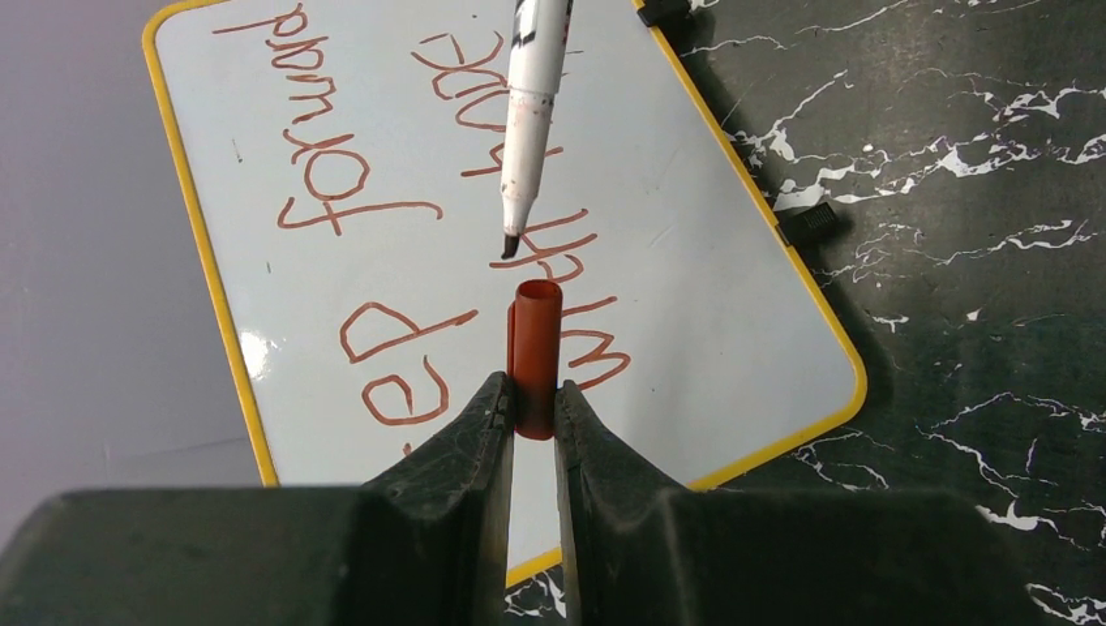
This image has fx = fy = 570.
Q1. Need the farther of the short red tubular cap at pixel (535, 352) and the board at pixel (731, 300) from the camera.
A1. the board

Q2. How long is the short red tubular cap at pixel (535, 352), as best you can tell? (in centimeters)
A2. 4.0 centimetres

Q3. What's the short red tubular cap at pixel (535, 352)'s width? (in centimeters)
A3. 1.2 centimetres

